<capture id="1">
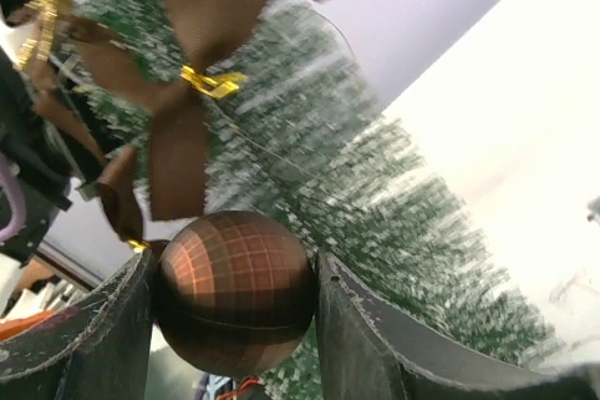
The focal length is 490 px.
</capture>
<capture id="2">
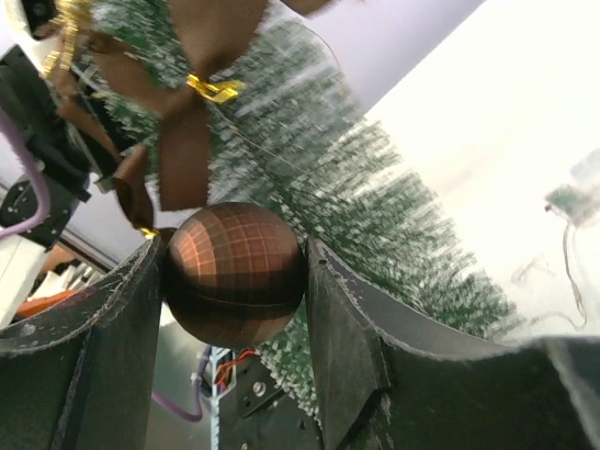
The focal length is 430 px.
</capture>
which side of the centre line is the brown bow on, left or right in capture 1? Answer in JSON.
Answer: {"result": "left"}
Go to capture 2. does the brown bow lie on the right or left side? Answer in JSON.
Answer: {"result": "left"}
